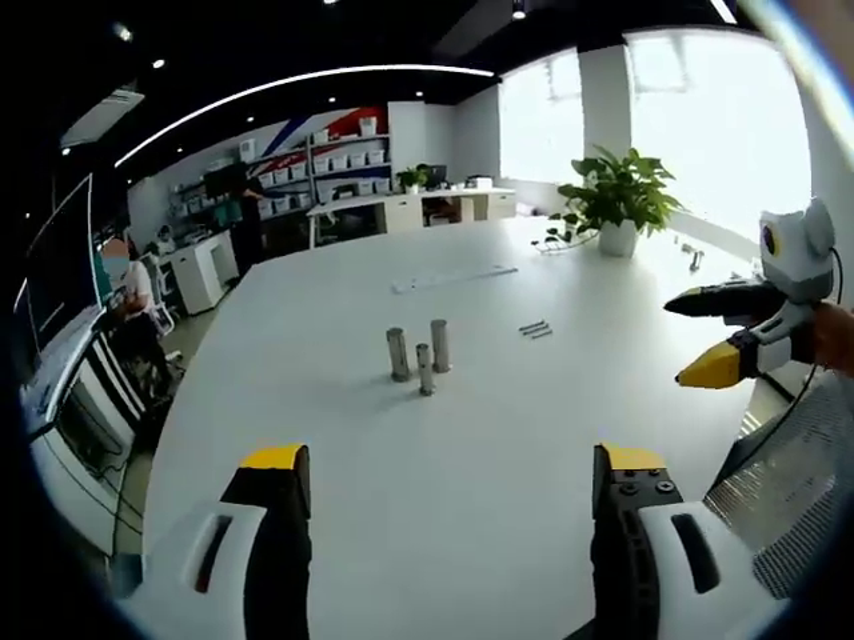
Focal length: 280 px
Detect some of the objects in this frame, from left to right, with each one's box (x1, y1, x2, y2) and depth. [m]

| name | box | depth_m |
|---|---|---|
| white storage bin | [259, 199, 274, 219] | 4.247 |
| white storage bin | [274, 196, 292, 213] | 4.372 |
| white storage bin | [314, 157, 330, 175] | 4.321 |
| white storage bin | [359, 117, 378, 137] | 4.349 |
| white storage bin | [367, 149, 386, 165] | 4.690 |
| metal cylinder | [387, 328, 411, 381] | 0.333 |
| green potted plant | [396, 167, 427, 193] | 3.221 |
| metal cylinder | [416, 343, 435, 396] | 0.312 |
| metal cylinder | [431, 319, 451, 373] | 0.344 |
| green potted plant | [551, 147, 682, 257] | 0.659 |

